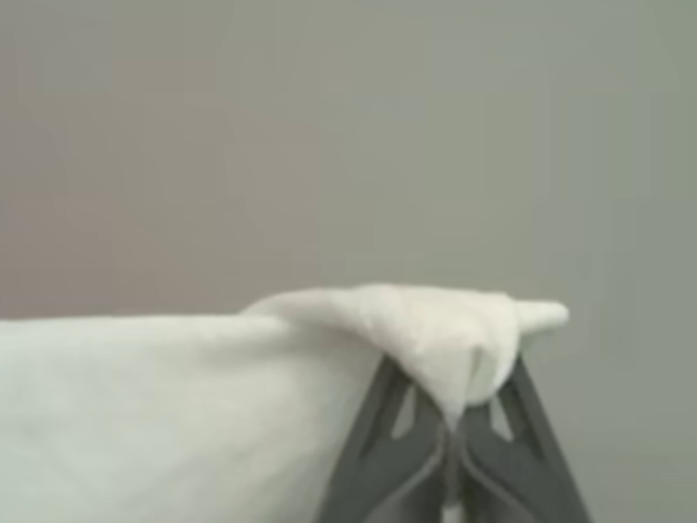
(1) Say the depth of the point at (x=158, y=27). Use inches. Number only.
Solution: 9.4
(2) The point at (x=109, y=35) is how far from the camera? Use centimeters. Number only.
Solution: 24.1
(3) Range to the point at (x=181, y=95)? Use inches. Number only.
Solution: 9.4
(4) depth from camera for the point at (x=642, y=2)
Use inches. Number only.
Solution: 8.3
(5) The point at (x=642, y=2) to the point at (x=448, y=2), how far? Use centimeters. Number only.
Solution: 5.2
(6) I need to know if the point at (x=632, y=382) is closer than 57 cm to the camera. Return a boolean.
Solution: true
